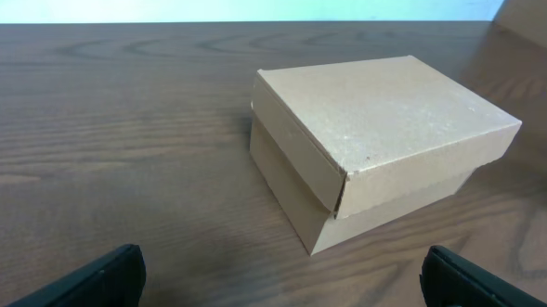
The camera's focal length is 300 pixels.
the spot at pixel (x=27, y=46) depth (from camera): 42.9 centimetres.
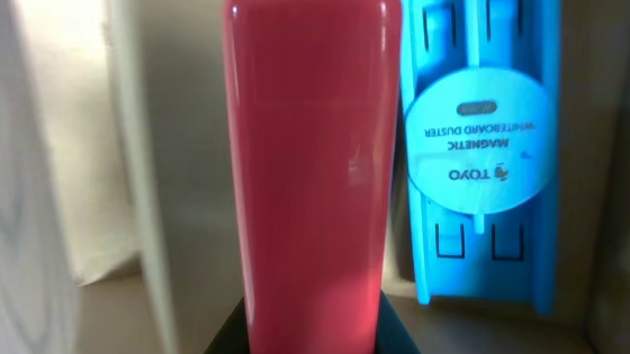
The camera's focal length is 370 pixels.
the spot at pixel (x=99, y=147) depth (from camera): 20.6 centimetres.
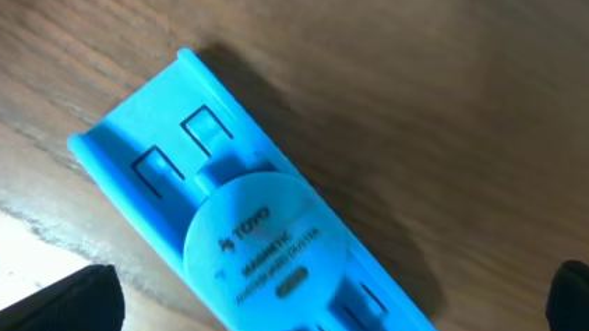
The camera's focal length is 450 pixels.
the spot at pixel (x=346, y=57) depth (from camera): 18.2 centimetres.
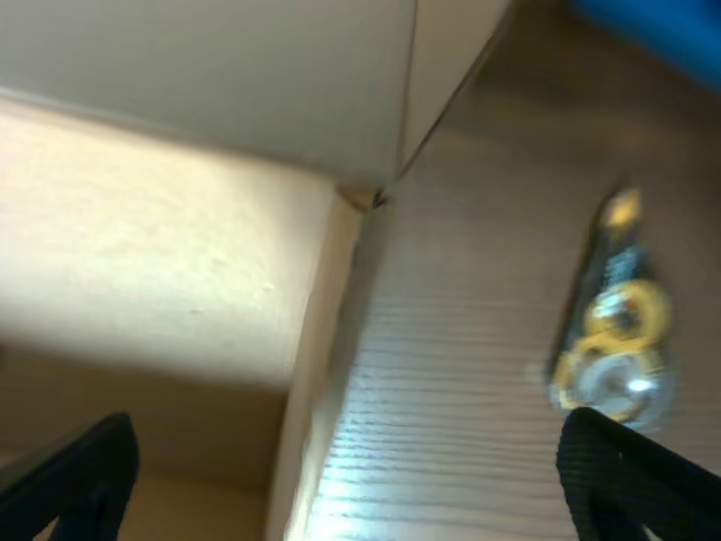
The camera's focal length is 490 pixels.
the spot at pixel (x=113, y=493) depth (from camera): 8.7 centimetres.
